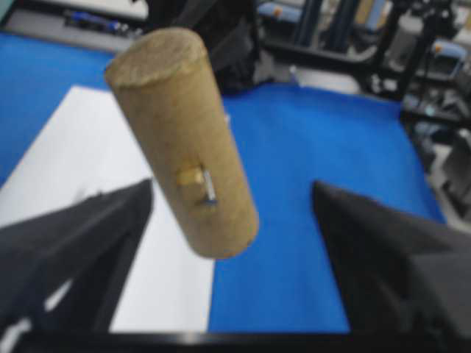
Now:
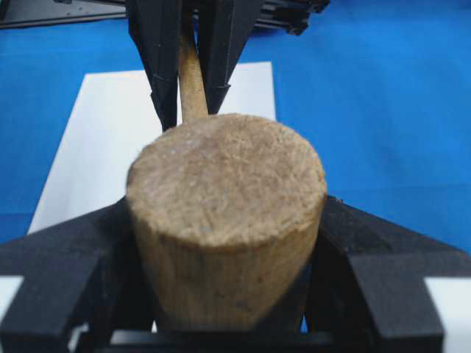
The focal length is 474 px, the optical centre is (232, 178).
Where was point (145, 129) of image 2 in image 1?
[111, 139]
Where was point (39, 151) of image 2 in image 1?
[15, 134]
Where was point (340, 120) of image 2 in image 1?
[267, 171]
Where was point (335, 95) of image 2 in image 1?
[267, 153]
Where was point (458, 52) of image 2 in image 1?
[363, 146]
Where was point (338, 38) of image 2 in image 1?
[277, 114]
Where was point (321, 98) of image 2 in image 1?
[256, 153]
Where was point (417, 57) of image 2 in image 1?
[333, 142]
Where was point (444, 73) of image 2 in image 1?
[350, 158]
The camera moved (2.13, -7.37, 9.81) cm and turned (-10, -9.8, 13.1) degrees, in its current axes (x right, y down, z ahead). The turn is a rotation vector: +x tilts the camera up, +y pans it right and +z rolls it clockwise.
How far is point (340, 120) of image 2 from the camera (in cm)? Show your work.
Same point in image 1: (267, 171)
Lens distortion: small
Without the rotation = (267, 171) rotated by (10, 9.8, -13.1) degrees = (339, 69)
Shift in y = 69 - 120 = -51 px
Pixels from centre = 69 - 178 = -109 px
Depth = (focal length × move down - pixels from centre × move ahead) / shift = (474 × (-7.37) - (-109) × 9.81) / (-51) = (-3493.38 - (-1069.29)) / (-51) = -2424.09 / (-51) = 47.5 cm
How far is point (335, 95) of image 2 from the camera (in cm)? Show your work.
Same point in image 1: (267, 153)
Lens distortion: small
Without the rotation = (267, 153) rotated by (10, 9.8, -13.1) degrees = (335, 50)
Shift in y = 50 - 95 = -45 px
Pixels from centre = 50 - 178 = -128 px
Depth = (focal length × move down - pixels from centre × move ahead) / shift = (474 × (-7.37) - (-128) × 9.81) / (-45) = (-3493.38 - (-1255.68)) / (-45) = -2237.7 / (-45) = 49.7 cm
